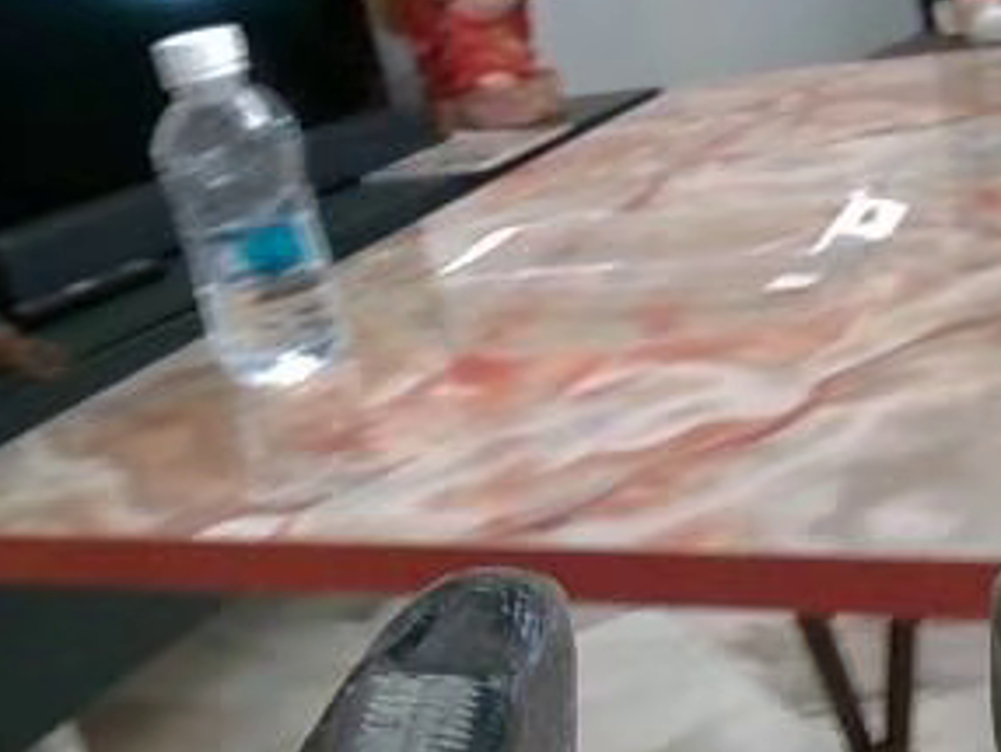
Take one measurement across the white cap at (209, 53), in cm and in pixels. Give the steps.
Real span ≈ 3.5 cm
Edges: (159, 69), (246, 42)
Apparent span = √((246 − 159)² + (69 − 42)²) = 91 px
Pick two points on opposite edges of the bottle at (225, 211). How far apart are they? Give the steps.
Real span ≈ 5.2 cm
Edges: (180, 223), (309, 191)
Apparent span = √((309 − 180)² + (223 − 191)²) = 133 px
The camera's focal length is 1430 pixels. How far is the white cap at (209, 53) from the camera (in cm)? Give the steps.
Distance from the camera = focal length × real span / apparent span = 1430 × 3.5 / 91 = 55.0 cm
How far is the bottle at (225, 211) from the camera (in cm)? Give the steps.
Distance from the camera = focal length × real span / apparent span = 1430 × 5.2 / 133 = 55.9 cm
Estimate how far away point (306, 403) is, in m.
0.544
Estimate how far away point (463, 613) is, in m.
0.085
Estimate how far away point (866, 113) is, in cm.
93.1
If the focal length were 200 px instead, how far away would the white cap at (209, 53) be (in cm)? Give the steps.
Distance from the camera = focal length × real span / apparent span = 200 × 3.5 / 91 = 7.7 cm
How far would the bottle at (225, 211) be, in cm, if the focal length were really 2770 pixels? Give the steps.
Distance from the camera = focal length × real span / apparent span = 2770 × 5.2 / 133 = 108.3 cm
